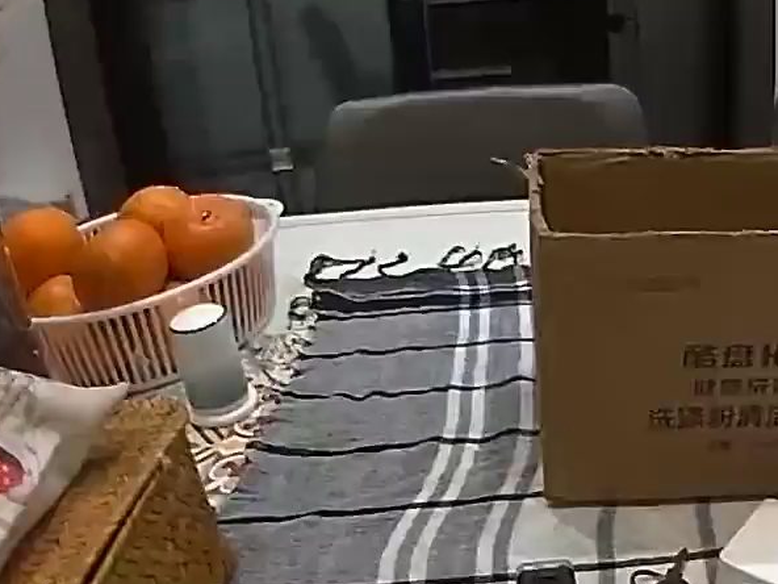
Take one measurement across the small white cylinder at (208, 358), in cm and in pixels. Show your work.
Real size ~ 8.1 cm
Edges: (192, 305), (227, 423)
Apparent size = sqrt((227 - 192)**2 + (423 - 305)**2) = 123 px
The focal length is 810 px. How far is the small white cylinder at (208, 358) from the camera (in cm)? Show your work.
Distance from the camera = focal length * real size / apparent size = 810 * 8.1 / 123 = 53.3 cm
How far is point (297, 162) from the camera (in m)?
1.778
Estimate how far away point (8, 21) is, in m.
1.474
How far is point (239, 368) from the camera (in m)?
0.517
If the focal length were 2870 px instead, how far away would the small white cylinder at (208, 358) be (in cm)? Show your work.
Distance from the camera = focal length * real size / apparent size = 2870 * 8.1 / 123 = 189.0 cm
